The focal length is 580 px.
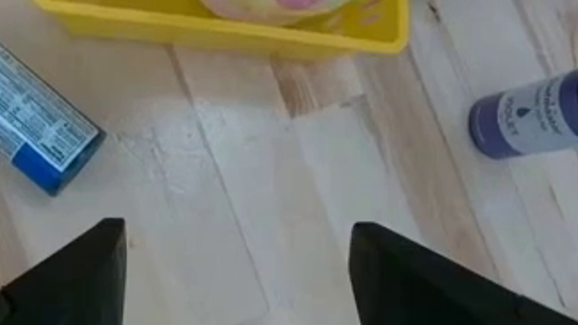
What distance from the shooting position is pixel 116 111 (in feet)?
0.84

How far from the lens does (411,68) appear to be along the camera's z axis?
0.32 meters

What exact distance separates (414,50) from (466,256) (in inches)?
4.36

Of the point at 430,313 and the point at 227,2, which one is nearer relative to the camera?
the point at 430,313

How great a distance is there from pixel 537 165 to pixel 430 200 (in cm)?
7.2

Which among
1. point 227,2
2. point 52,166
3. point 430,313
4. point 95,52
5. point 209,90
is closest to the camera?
point 430,313

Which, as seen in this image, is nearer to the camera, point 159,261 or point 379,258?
point 379,258

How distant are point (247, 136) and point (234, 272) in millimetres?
64

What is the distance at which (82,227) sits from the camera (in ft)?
0.80

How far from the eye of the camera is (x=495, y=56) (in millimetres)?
344

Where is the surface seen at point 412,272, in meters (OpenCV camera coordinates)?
(0.017, 0.016, 0.087)

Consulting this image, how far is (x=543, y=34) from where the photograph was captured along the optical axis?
0.36 metres

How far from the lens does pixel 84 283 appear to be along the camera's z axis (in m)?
0.07

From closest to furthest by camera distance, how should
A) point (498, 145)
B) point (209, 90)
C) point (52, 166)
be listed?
point (52, 166) < point (209, 90) < point (498, 145)

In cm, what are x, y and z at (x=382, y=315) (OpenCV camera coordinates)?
(1.4, 2.4, 9.6)

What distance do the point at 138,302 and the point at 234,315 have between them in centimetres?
4.5

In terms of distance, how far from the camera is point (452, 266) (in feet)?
0.30

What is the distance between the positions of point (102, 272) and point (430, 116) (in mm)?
264

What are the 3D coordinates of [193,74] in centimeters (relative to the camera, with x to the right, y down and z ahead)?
(-4.6, -4.2, 27.3)

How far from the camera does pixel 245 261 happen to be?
273 millimetres

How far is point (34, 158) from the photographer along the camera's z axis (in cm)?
20.9

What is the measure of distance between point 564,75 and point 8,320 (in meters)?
0.27
